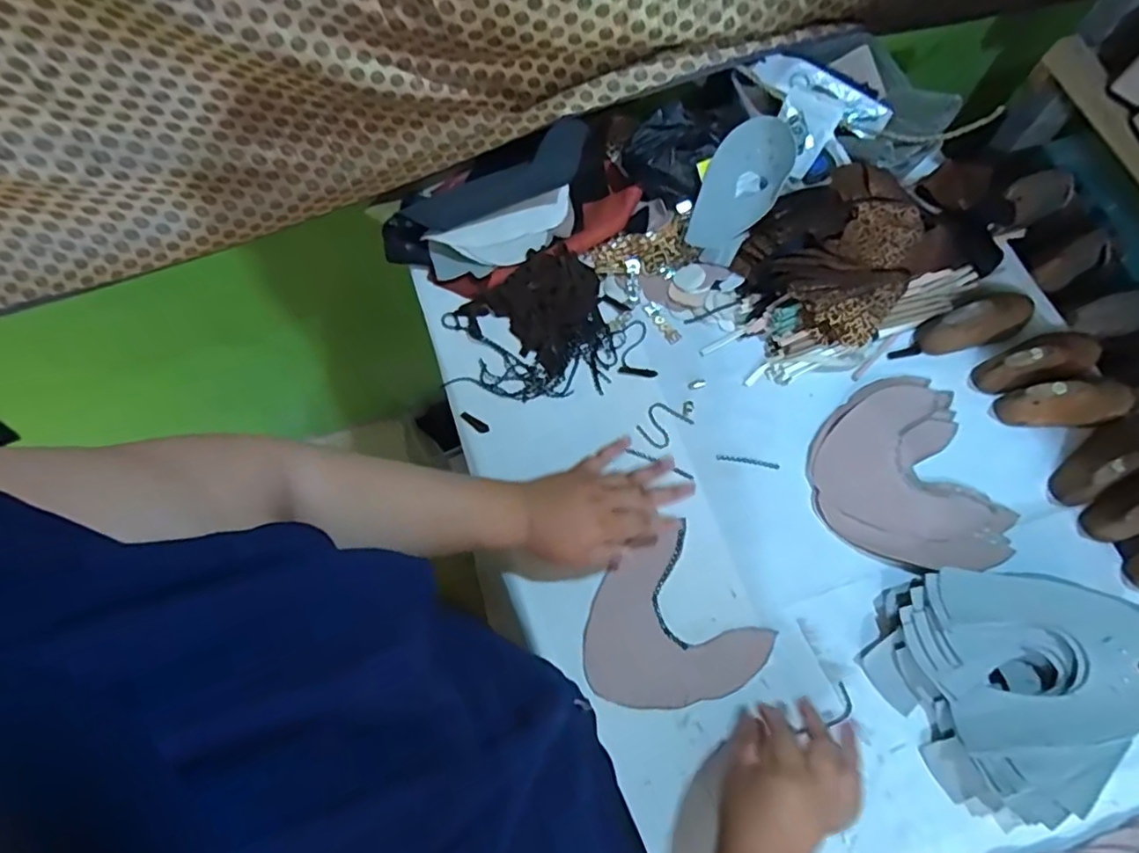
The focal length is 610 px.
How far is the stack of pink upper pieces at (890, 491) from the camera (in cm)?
63.4
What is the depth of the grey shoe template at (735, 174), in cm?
70.2
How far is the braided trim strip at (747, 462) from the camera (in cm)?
65.3
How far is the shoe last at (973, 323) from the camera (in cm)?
66.9
